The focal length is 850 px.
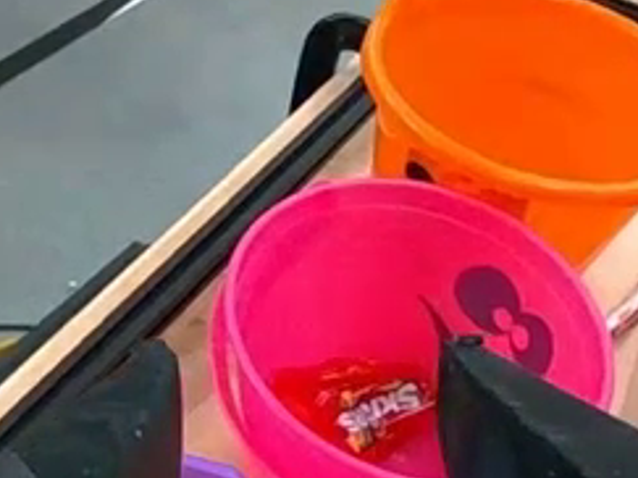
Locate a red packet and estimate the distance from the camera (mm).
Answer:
(368, 413), 396 mm

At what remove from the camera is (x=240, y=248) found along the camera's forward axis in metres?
0.330

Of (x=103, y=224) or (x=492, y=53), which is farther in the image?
(x=103, y=224)

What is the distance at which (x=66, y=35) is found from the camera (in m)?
1.985

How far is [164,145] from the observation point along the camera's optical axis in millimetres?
1766

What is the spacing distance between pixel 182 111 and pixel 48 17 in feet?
1.578

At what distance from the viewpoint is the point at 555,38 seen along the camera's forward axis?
0.479 m

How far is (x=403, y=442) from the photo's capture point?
15.59 inches

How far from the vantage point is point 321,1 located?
225.2cm

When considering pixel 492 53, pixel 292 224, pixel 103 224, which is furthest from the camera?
pixel 103 224

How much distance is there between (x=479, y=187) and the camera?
0.372 metres

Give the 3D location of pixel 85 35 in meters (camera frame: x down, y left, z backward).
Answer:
(-0.490, 0.565, -1.996)

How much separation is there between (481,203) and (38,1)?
1.951m

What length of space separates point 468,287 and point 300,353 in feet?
0.272

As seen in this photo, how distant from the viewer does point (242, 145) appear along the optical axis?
180.2 centimetres

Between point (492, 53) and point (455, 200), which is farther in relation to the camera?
point (492, 53)

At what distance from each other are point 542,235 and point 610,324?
0.122 meters

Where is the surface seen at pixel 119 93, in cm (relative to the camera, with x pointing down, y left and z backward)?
(-32.6, 44.9, -186.4)
